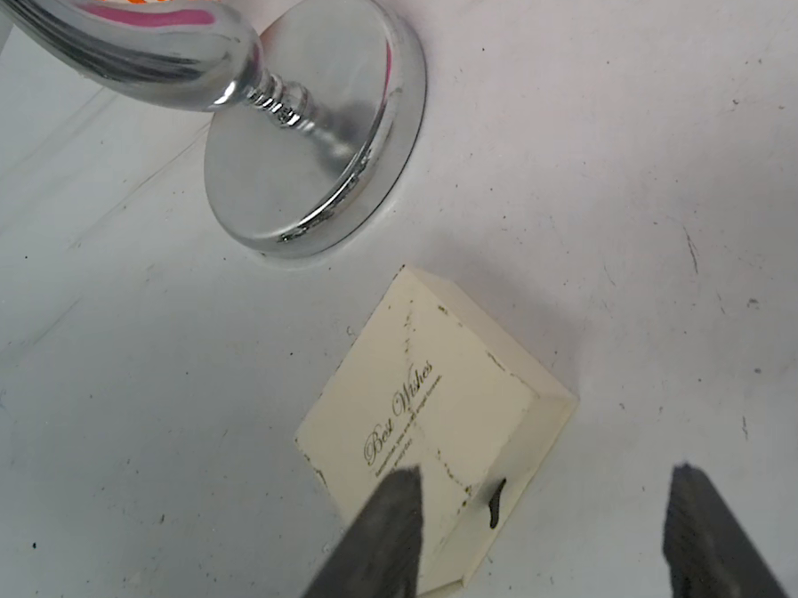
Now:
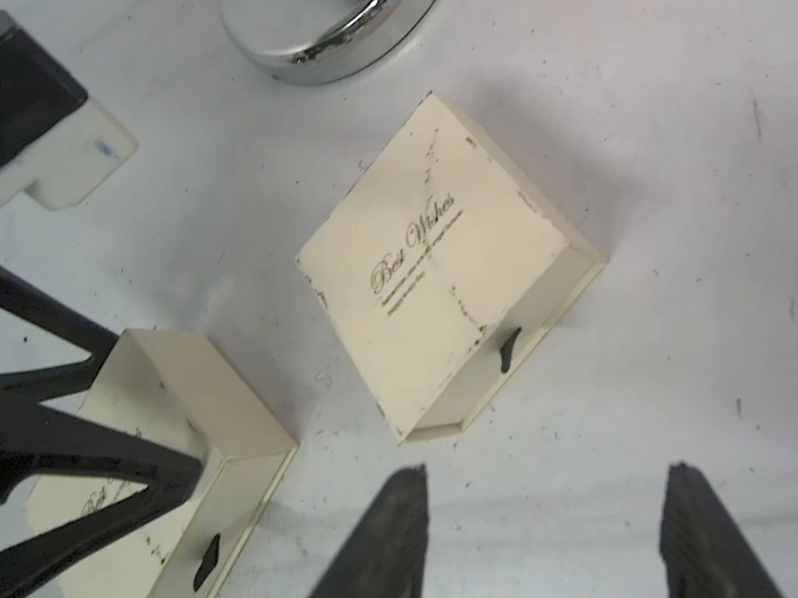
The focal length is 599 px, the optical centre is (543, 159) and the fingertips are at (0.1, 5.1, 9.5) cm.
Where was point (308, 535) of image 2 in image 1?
out of view
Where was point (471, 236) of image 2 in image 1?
[451, 398]
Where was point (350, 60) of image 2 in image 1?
[332, 232]
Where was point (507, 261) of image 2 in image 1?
[485, 419]
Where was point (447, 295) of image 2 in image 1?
[434, 460]
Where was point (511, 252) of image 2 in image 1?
[488, 409]
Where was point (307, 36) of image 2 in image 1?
[290, 217]
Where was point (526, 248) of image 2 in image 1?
[500, 404]
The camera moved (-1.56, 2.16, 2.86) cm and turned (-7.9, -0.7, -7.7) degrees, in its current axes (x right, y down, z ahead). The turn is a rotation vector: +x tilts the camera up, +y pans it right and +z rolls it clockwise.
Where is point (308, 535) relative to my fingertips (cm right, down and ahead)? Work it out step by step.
Match in image 1: out of view, so can't triangulate
Depth by eye ≈ 22.6 cm
Right of the camera ≈ -8.9 cm
Down from the camera ≈ 13.3 cm
Offset = (right, down, depth) − fingertips = (-8.9, 13.3, 22.6) − (0.1, 5.1, 9.5) = (-9.0, 8.2, 13.1) cm
Would the fingertips close on that exact spot? no
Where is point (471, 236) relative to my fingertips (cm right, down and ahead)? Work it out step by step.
Match in image 1: (451, 398)
Lens distortion: small, but non-square pixels can throw off triangulation
Depth by eye ≈ 19.1 cm
Right of the camera ≈ -2.3 cm
Down from the camera ≈ 2.3 cm
Offset = (right, down, depth) − fingertips = (-2.3, 2.3, 19.1) − (0.1, 5.1, 9.5) = (-2.4, -2.8, 9.6) cm
Would the fingertips close on that exact spot? no
